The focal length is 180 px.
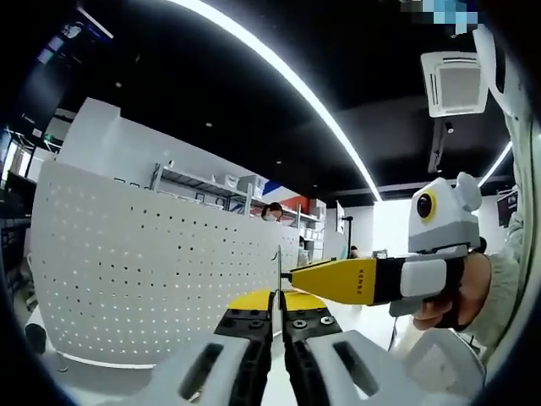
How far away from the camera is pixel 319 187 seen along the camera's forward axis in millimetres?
4835

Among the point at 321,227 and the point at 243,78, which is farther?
the point at 321,227

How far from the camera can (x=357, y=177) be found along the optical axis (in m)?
4.129

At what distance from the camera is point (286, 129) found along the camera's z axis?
8.811ft

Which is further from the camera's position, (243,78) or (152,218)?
(243,78)

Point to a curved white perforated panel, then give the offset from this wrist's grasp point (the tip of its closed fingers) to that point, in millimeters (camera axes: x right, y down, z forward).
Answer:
(143, 271), offset (-223, 60, 110)

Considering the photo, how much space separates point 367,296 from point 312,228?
452.6 cm

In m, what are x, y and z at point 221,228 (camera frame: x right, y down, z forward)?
(-0.112, 0.047, 0.369)

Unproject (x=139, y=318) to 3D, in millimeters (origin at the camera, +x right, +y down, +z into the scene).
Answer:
(-243, 201, 205)

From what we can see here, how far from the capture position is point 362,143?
9.121 ft

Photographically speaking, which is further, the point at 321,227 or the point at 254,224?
the point at 321,227

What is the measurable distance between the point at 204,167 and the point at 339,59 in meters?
2.683

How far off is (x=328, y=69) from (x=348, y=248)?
221.1cm

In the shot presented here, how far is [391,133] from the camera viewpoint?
2.343 meters

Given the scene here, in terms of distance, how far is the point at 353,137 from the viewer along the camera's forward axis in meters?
2.670

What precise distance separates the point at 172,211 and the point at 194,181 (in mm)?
2374

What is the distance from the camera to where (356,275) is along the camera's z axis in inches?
3.21

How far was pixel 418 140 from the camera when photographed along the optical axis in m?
2.303

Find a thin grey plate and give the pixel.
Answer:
(280,277)

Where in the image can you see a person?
[272,212]
